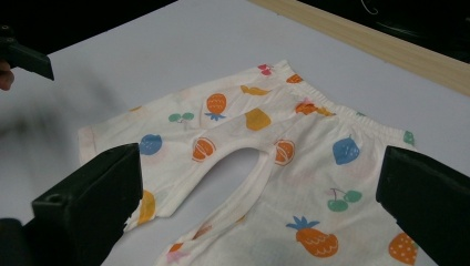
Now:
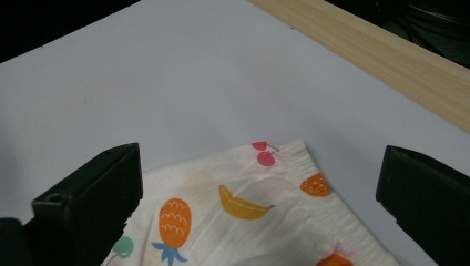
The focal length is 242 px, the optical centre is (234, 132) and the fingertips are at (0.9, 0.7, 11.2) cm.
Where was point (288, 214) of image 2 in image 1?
[279, 91]
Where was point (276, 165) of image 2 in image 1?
[272, 74]
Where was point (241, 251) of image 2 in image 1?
[256, 108]
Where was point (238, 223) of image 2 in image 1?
[253, 97]
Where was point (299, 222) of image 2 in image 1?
[286, 94]
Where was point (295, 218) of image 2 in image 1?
[284, 93]
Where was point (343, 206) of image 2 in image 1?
[308, 84]
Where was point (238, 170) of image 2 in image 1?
[251, 78]
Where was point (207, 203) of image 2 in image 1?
[235, 92]
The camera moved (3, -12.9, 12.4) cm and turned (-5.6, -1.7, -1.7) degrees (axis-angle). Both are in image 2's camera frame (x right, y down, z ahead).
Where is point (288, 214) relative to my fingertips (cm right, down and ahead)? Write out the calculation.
In image 1: (279, 91)
Lens distortion: small
With the camera's turn undone = (279, 91) rotated by (5.6, 1.7, 1.7) degrees = (289, 67)
Parallax in y = 67 - 214 = -147 px
Pixels from centre = 67 - 132 = -65 px
Depth = (focal length * move down - pixels from centre * move ahead) / parallax = (242 * (-12.9) - (-65) * 12.4) / (-147) = (-3121.8 - (-806)) / (-147) = -2315.8 / (-147) = 15.8 cm
Right of the camera = (x - centre x) * depth / focal length = (288 - 234) * 15.8 / 242 = 3.5 cm
Down from the camera = (y - centre y) * depth / focal length = (214 - 132) * 15.8 / 242 = 5.4 cm
Offset = (right, down, depth) - fingertips = (3.5, 5.4, 15.8) - (0.9, 0.7, 11.2) = (2.6, 4.7, 4.6) cm
Would closing now pinch that exact spot? no
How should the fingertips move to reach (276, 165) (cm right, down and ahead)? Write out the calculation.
In image 1: (272, 74)
Lens distortion: small
With the camera's turn undone = (272, 74) rotated by (5.6, 1.7, 1.7) degrees = (283, 49)
Parallax in y = 49 - 165 = -116 px
Pixels from centre = 49 - 132 = -83 px
Depth = (focal length * move down - pixels from centre * move ahead) / parallax = (242 * (-12.9) - (-83) * 12.4) / (-116) = (-3121.8 - (-1029.2)) / (-116) = -2092.6 / (-116) = 18.0 cm
Right of the camera = (x - centre x) * depth / focal length = (276 - 234) * 18.0 / 242 = 3.1 cm
Down from the camera = (y - centre y) * depth / focal length = (165 - 132) * 18.0 / 242 = 2.5 cm
Offset = (right, down, depth) - fingertips = (3.1, 2.5, 18.0) - (0.9, 0.7, 11.2) = (2.2, 1.8, 6.8) cm
Would closing now pinch that exact spot? no
